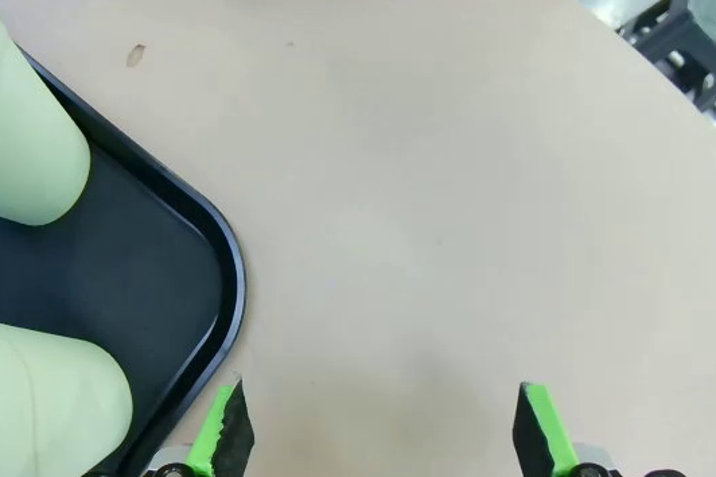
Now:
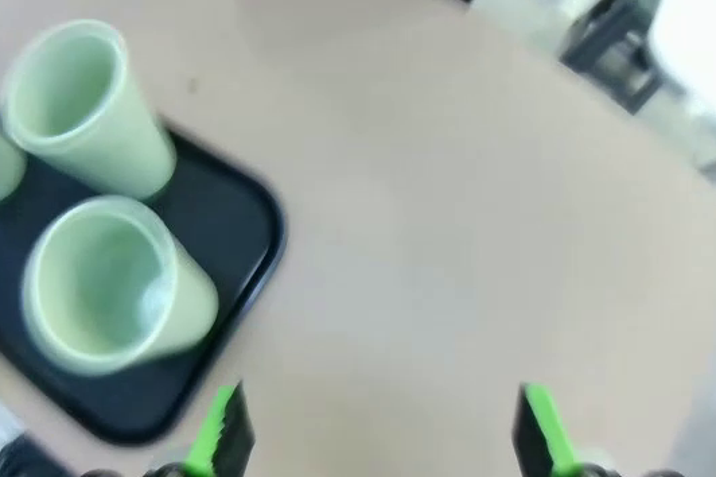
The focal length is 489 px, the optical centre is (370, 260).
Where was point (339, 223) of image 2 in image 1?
[336, 283]
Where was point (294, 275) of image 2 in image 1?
[257, 363]
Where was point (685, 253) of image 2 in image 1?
out of view
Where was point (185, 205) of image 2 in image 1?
[100, 233]
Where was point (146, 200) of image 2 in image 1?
[46, 226]
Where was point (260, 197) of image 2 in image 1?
[213, 232]
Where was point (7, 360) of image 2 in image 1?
out of view
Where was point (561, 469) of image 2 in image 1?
on the gripper
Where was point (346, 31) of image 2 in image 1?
out of view
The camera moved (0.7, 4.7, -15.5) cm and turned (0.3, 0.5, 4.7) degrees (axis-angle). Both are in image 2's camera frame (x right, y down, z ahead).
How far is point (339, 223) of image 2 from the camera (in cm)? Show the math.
Match in image 1: (336, 283)
Lens distortion: small
With the camera's turn undone = (336, 283) rotated by (-0.3, -0.5, -4.7) degrees = (334, 288)
Disparity in y = 288 - 223 = 65 px
Pixels from centre = 288 - 260 = 28 px
Depth = (focal length · move down - pixels from centre · move ahead) / disparity = (489 · 4.7 - 28 · (-15.5)) / 65 = (2298.3 - (-434)) / 65 = 2732.3 / 65 = 42.0 cm
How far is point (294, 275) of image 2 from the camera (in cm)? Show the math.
Match in image 1: (257, 363)
Lens distortion: small
With the camera's turn undone = (257, 363) rotated by (-0.3, -0.5, -4.7) degrees = (261, 375)
Disparity in y = 375 - 275 = 100 px
Pixels from centre = 375 - 260 = 115 px
Depth = (focal length · move down - pixels from centre · move ahead) / disparity = (489 · 4.7 - 115 · (-15.5)) / 100 = (2298.3 - (-1782.5)) / 100 = 4080.8 / 100 = 40.8 cm
